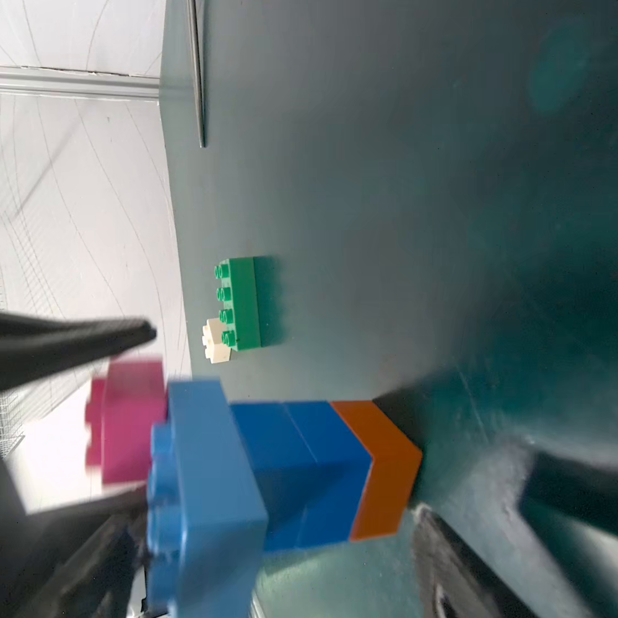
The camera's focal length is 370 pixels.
Which way, right or left in the image, would the blue block at pixel (208, 519) be shoved if the orange brick at pixel (396, 457) were pushed straight into it?
(A) right
(B) left
-> B
If the lens is focused on the green brick at pixel (234, 270), should I tell the photographer to turn the focus nearer or farther to sharpen the blue block at pixel (208, 519)?
(A) farther
(B) nearer
-> B
Scanning the image right to left, which of the orange brick at pixel (396, 457) or the green brick at pixel (234, 270) would the arm reach last?
(A) the orange brick
(B) the green brick
-> B
If the camera's view of one object were obstructed by the other after lining them up, which would be getting obstructed, the blue block at pixel (208, 519) or the green brick at pixel (234, 270)?
(A) the blue block
(B) the green brick
-> B
Which side of the blue block at pixel (208, 519) do I nudge, right or left, so it ends up closer to the middle of the image?
(A) left
(B) right
-> A
